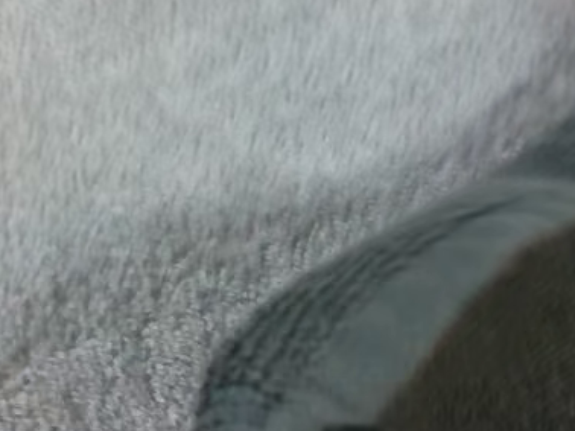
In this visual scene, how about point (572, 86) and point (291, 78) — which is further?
point (572, 86)

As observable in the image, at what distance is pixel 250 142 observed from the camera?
20.3 centimetres

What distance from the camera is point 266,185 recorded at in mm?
202

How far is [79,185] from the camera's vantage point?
0.185 m

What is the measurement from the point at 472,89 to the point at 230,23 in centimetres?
6.3

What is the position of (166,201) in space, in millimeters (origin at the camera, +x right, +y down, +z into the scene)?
(-25, -3, 190)

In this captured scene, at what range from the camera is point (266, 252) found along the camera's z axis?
197mm

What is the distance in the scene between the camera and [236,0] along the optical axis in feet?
0.697

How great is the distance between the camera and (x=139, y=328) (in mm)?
181

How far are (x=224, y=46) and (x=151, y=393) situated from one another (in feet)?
0.259

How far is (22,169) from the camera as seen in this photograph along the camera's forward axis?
0.181 metres

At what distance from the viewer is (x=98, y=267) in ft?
0.593

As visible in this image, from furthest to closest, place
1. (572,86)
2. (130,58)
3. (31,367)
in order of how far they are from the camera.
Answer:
1. (572,86)
2. (130,58)
3. (31,367)

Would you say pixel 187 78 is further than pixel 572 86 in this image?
No

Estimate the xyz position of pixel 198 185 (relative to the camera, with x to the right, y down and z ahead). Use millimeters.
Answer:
(-19, -6, 195)

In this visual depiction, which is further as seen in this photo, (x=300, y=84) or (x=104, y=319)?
(x=300, y=84)

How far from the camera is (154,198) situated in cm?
19.0

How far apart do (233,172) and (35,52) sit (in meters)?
0.047

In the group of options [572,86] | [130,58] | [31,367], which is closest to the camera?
[31,367]

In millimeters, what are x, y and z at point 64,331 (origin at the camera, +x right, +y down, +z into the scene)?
(-42, 22, 174)
